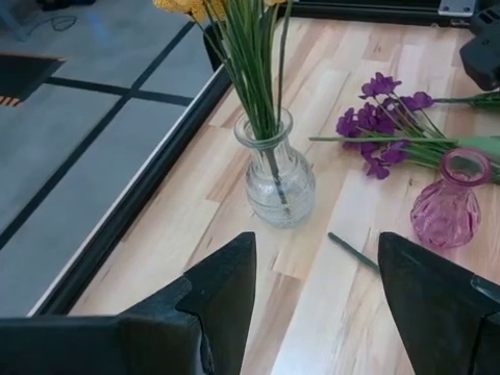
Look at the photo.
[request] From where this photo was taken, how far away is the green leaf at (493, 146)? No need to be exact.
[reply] 375 mm
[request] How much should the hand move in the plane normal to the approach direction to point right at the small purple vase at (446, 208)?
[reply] right: 126 mm / down: 57 mm
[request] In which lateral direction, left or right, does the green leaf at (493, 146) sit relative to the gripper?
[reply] right
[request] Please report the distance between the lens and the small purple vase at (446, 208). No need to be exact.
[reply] 287 mm
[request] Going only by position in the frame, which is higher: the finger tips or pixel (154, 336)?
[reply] the finger tips
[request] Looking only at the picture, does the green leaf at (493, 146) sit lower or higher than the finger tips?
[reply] higher
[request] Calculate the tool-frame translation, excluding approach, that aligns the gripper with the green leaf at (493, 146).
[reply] right: 220 mm / down: 26 mm
